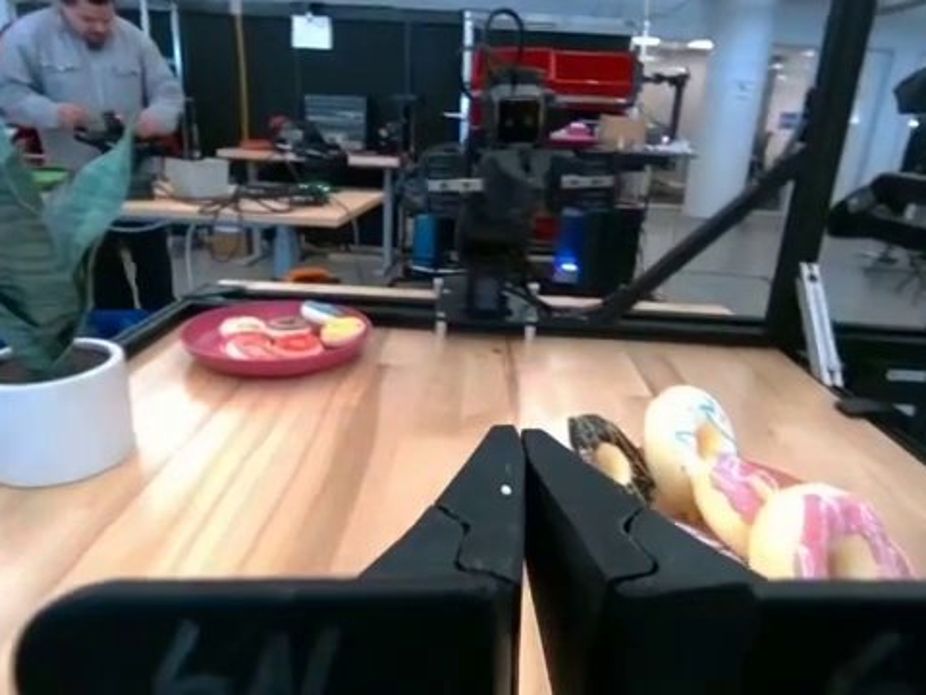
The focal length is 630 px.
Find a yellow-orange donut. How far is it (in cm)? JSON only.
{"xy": [820, 539], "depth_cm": 29.1}
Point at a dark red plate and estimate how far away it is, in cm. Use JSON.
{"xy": [199, 334], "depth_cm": 64.3}
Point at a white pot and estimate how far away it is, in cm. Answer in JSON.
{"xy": [54, 425], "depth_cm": 41.2}
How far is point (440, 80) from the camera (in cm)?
404.2
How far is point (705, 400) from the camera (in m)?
0.41
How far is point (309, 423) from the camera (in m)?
0.52
